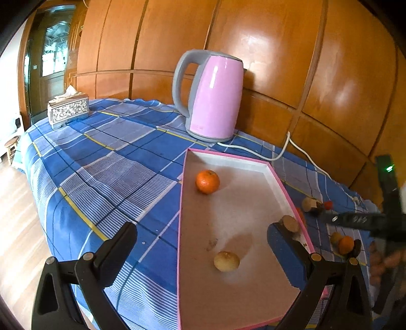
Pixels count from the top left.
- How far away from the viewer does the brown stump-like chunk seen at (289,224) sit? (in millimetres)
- 200 mm, roughly.
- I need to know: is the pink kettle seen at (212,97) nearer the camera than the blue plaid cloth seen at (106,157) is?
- No
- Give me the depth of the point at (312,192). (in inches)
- It's 13.7 in away.
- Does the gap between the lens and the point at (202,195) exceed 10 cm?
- Yes
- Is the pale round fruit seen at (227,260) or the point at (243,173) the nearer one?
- Going with the pale round fruit seen at (227,260).
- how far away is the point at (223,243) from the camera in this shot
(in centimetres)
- Around 19.2 cm.
